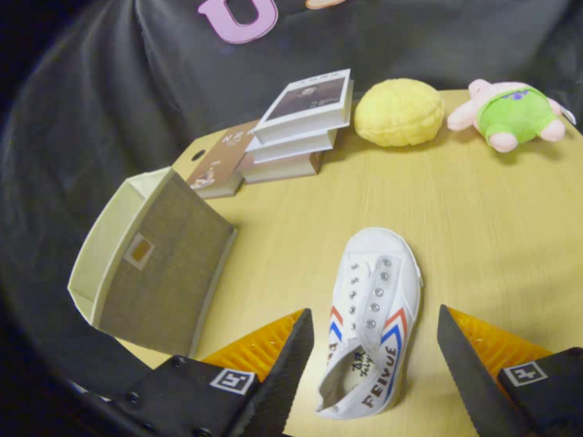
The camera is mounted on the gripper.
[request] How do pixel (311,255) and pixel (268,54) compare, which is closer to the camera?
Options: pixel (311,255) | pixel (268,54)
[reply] pixel (311,255)
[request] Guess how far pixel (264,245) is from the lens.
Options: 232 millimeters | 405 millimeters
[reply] 405 millimeters
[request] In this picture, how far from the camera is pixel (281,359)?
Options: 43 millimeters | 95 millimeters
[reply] 95 millimeters
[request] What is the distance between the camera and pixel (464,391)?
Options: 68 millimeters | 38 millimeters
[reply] 68 millimeters
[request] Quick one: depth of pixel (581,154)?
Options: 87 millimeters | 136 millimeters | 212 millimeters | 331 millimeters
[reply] 212 millimeters
